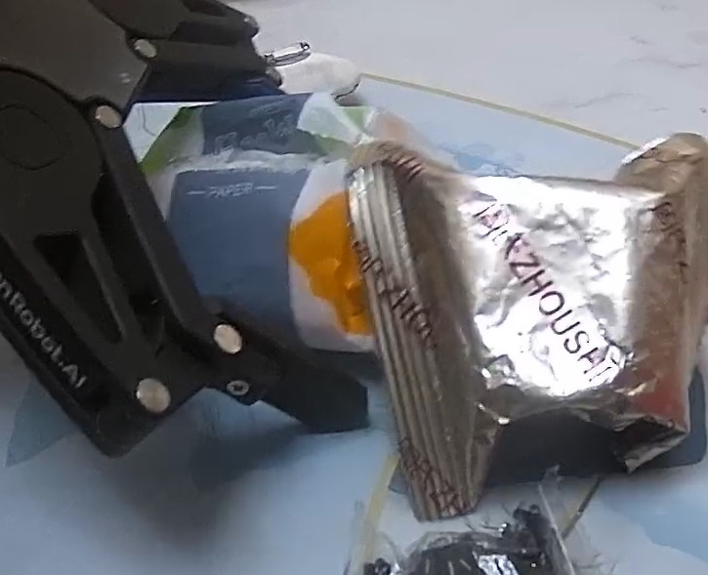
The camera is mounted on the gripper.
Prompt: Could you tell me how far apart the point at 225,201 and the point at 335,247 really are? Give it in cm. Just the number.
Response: 3.7

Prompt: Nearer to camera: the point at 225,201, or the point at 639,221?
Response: point at 639,221

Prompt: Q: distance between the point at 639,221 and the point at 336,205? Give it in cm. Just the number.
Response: 7.5

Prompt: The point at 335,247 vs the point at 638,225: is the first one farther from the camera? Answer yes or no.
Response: yes

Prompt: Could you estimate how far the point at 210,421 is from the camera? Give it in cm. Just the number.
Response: 20.2

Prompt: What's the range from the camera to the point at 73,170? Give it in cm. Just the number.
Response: 15.1

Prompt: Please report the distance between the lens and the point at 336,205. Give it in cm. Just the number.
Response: 18.6

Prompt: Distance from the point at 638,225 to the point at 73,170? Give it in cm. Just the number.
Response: 12.5

